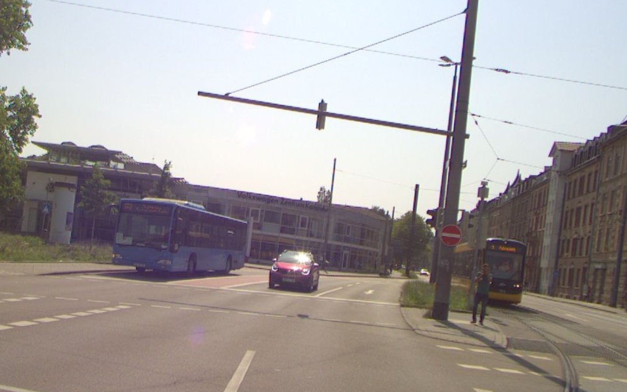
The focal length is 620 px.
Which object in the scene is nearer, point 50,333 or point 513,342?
point 50,333

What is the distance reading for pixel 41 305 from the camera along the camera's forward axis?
11.0 metres

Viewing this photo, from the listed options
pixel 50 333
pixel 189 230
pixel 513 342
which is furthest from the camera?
pixel 189 230

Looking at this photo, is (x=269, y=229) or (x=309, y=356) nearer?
(x=309, y=356)

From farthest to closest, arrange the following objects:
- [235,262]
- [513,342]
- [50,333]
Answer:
[235,262]
[513,342]
[50,333]

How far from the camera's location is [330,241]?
249ft

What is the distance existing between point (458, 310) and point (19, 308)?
1714 centimetres

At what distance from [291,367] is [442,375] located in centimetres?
248

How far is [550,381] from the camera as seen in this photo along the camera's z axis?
10.4 metres

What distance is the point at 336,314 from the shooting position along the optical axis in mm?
16819

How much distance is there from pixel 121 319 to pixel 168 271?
17010 millimetres

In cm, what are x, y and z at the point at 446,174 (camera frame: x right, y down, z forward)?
(813, -121, 4198)

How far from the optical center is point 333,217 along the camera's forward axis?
7633 cm

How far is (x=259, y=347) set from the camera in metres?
9.26

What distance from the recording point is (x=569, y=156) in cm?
8431

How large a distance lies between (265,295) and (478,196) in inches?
376

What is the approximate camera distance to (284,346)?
969cm

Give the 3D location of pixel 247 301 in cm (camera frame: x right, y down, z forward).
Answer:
(-189, 289, 1761)

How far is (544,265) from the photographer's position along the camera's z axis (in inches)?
3352

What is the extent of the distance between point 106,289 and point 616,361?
1240 centimetres

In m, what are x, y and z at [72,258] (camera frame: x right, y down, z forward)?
(-10.98, 2.70, 27.14)

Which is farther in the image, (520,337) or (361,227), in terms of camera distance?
(361,227)

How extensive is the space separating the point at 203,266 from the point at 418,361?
59.8 feet
